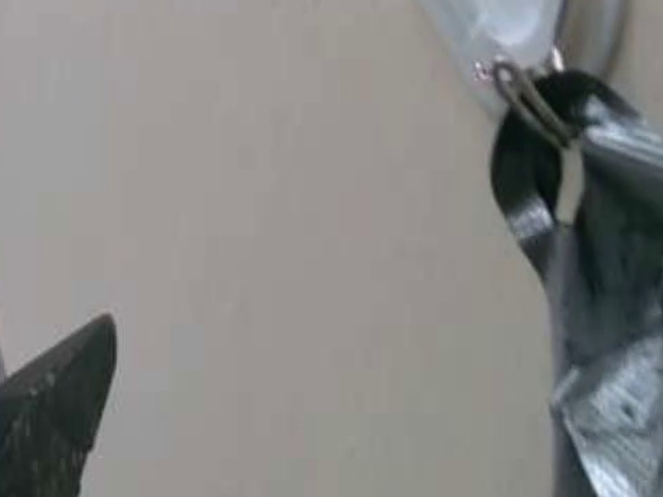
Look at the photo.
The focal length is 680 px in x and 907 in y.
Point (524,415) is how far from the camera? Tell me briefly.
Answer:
Roughly 17.4 centimetres from the viewpoint.
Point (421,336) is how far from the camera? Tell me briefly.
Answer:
Roughly 20.1 centimetres from the viewpoint.
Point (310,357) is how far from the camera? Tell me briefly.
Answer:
Roughly 25.0 centimetres from the viewpoint.
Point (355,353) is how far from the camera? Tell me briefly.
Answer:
Roughly 22.8 centimetres from the viewpoint.
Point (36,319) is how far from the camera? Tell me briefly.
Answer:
Roughly 58.8 centimetres from the viewpoint.
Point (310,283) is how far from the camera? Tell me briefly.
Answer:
Roughly 24.3 centimetres from the viewpoint.
